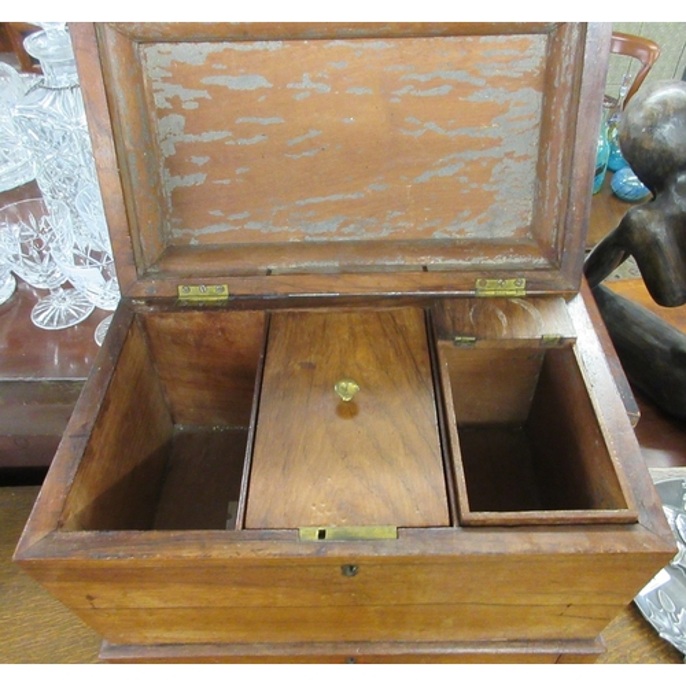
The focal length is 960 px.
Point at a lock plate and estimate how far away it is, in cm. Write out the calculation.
Position in the image: (347, 533)
Endpoints: (298, 534), (397, 533)
Size in the image = sqrt((397 - 298)^2 + (534 - 533)^2) = 99 px
Real size ≈ 4.9 cm
Distance from the camera = focal length * real size / size in the image = 960 * 4.9 / 99 = 47.5 cm
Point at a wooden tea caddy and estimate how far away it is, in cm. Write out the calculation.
Position in the image: (335, 303)
Endpoints: (335, 29), (362, 660)
Size in the image = sqrt((362 - 335)^2 + (660 - 29)^2) = 632 px
Real size ≈ 36.1 cm
Distance from the camera = focal length * real size / size in the image = 960 * 36.1 / 632 = 54.8 cm
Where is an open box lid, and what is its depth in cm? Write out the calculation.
Position in the image: (346, 155)
Endpoints: (95, 151), (593, 159)
Size in the image = sqrt((593 - 95)^2 + (159 - 151)^2) = 498 px
Real size ≈ 29.1 cm
Distance from the camera = focal length * real size / size in the image = 960 * 29.1 / 498 = 56.1 cm
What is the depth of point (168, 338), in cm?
58.8
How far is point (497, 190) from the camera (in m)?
0.572
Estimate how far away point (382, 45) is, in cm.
54.2
